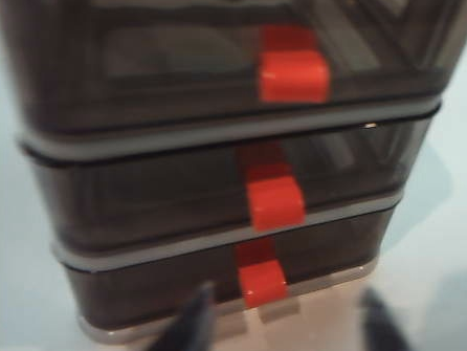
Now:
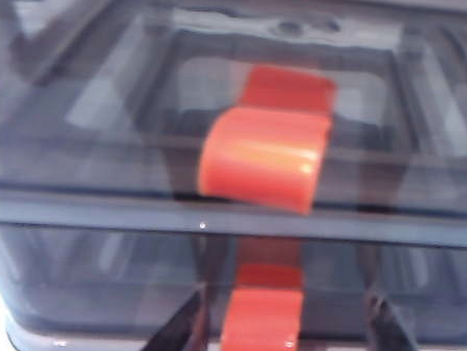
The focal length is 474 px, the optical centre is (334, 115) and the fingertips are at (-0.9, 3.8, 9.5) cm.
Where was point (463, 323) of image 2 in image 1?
[384, 179]
